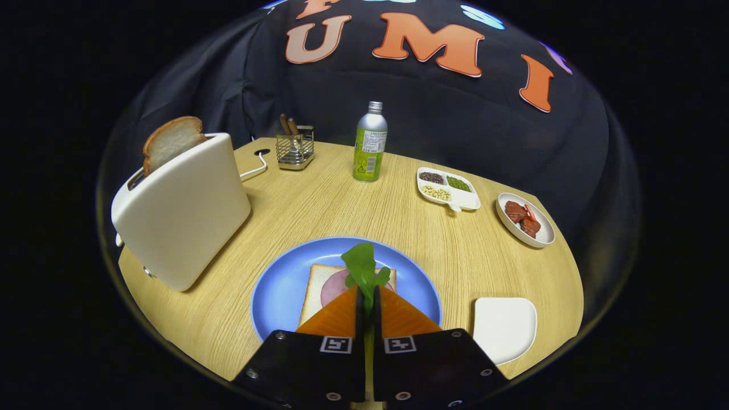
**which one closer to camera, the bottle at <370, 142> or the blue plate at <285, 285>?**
Closer: the blue plate

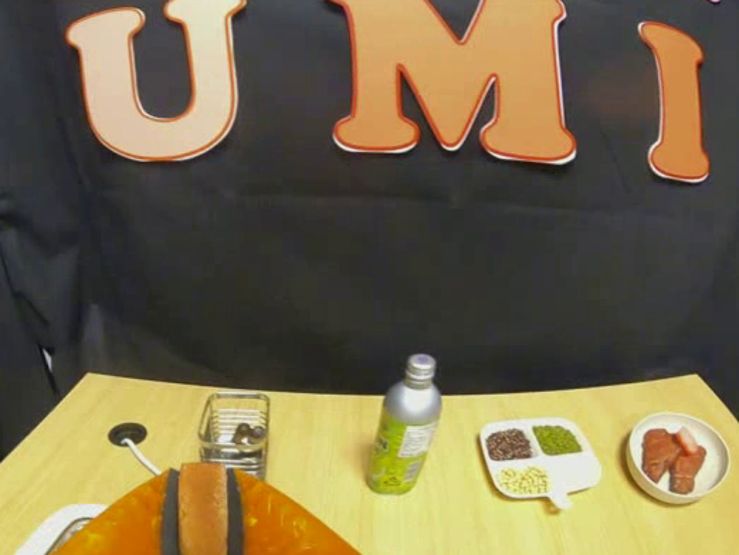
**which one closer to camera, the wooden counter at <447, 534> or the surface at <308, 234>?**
Closer: the wooden counter at <447, 534>

